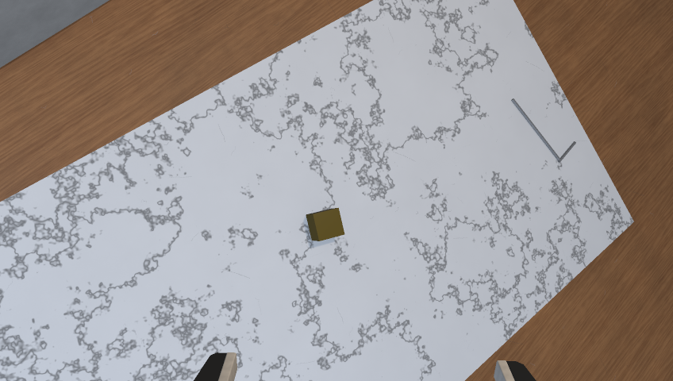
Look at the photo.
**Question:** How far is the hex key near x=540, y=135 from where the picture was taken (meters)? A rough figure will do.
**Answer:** 0.48 meters from the camera.

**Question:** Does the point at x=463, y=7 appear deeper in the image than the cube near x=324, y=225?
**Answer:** yes

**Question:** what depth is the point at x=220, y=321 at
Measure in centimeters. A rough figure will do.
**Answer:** Depth: 37 centimeters.

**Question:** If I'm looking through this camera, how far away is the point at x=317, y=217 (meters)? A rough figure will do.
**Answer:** 0.38 meters.

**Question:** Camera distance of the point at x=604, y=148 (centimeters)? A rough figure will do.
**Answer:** Maybe 52 centimeters.

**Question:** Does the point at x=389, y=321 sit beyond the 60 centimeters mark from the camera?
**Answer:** no

